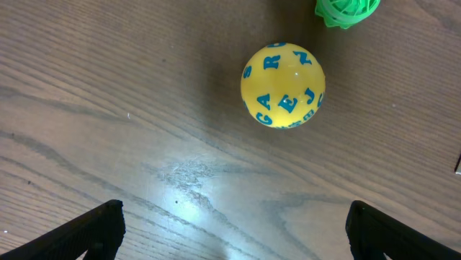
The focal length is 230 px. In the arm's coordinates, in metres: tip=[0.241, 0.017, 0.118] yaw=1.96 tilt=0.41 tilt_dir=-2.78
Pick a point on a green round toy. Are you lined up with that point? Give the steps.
Green round toy: pixel (343, 13)
Spot straight below the gripper: (229, 159)
Error right in the picture ≈ 0.093 m
Error up in the picture ≈ 0.128 m
Picture right, in the arm's axes = (cos(yaw), sin(yaw)) = (cos(1.96), sin(1.96)) = (-0.379, 0.925)
Picture up, in the arm's axes = (-sin(yaw), cos(yaw)) = (-0.925, -0.379)
Move = error right × picture right + error up × picture up = 0.093 × (-0.379, 0.925) + 0.128 × (-0.925, -0.379) = (-0.154, 0.038) m
New position = tip + move = (0.241, 0.017) + (-0.154, 0.038) = (0.087, 0.055) m
Distance to move = √((-0.154)² + 0.038²) = 0.159 m
Lined up (within 0.02 m)? 0.159 ≥ 0.02, so no
